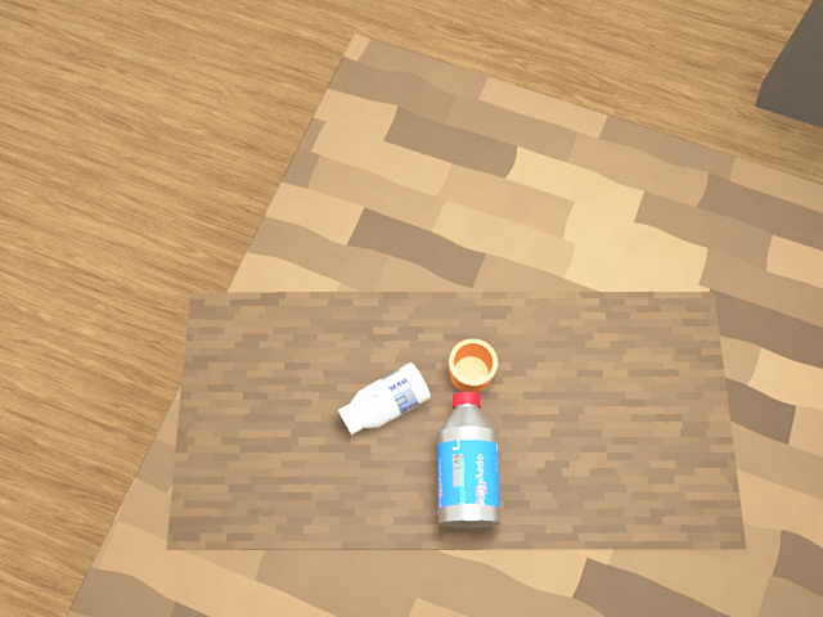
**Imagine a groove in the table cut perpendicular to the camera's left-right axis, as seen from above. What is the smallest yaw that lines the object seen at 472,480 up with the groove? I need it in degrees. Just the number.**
0

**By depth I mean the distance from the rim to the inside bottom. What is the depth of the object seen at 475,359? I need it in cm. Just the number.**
4.2

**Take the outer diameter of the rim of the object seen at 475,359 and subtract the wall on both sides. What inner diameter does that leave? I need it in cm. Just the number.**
4.3

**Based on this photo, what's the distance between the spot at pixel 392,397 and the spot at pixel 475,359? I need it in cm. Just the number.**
11.3

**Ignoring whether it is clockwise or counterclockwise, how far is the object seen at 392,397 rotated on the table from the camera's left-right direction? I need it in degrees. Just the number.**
30

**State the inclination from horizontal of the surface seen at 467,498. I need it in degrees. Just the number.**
6

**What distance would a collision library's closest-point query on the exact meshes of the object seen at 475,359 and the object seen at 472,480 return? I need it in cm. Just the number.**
0.8

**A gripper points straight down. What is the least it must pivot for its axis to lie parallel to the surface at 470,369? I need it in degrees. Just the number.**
90

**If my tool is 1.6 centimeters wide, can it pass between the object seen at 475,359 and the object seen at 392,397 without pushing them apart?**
yes

